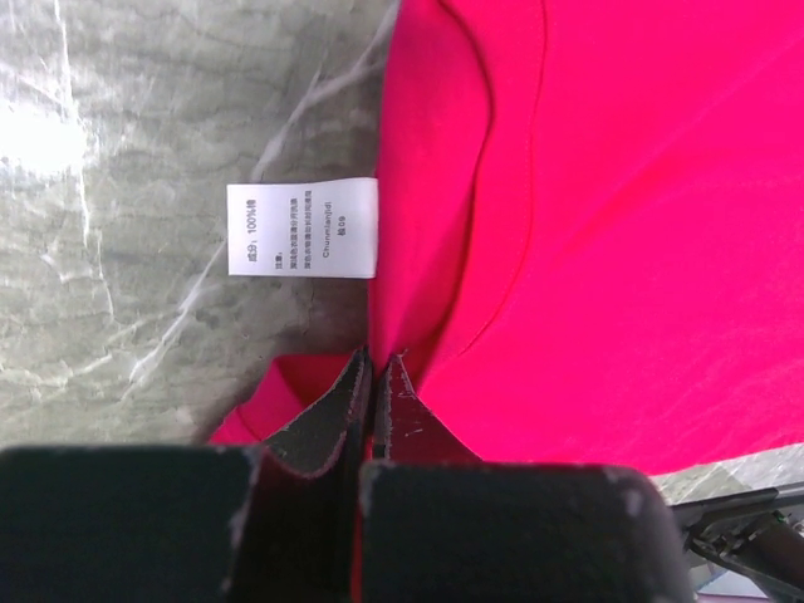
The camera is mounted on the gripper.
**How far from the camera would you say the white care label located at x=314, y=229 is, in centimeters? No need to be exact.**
15 cm

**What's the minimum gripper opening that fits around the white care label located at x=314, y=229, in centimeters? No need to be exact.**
3 cm

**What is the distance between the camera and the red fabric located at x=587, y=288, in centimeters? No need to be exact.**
20 cm

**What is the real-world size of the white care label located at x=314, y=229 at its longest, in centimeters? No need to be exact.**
4 cm

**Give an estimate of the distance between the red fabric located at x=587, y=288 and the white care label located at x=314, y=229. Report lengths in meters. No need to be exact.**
0.12 m

